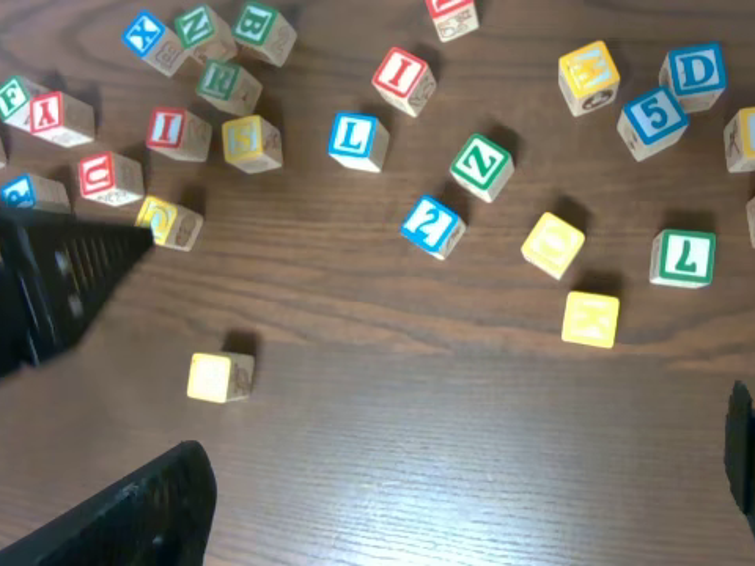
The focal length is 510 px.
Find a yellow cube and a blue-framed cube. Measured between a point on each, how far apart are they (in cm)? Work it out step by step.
Yellow cube: at (589, 321), depth ≈ 30.7 cm
Blue-framed cube: at (431, 227), depth ≈ 33.0 cm
Gap across the image ≈ 11.2 cm
Depth gap = 33.0 − 30.7 = 2.3 cm
Total distance = √(gap across the image² + depth gap²) = √(11.2² + 2.3²) = 11.4 cm
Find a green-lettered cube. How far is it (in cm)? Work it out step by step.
Pixel: (483, 164)
Edge pixels: (469, 189), (497, 146)
Apparent span = √((497 − 469)² + (189 − 146)²) = 51 px
Actual span ≈ 3.3 cm
Depth = focal length × actual span ÷ apparent span = 510 × 3.3 ÷ 51 = 33.0 cm
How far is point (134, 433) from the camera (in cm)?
39.1
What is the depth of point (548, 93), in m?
0.357
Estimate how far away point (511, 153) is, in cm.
35.7
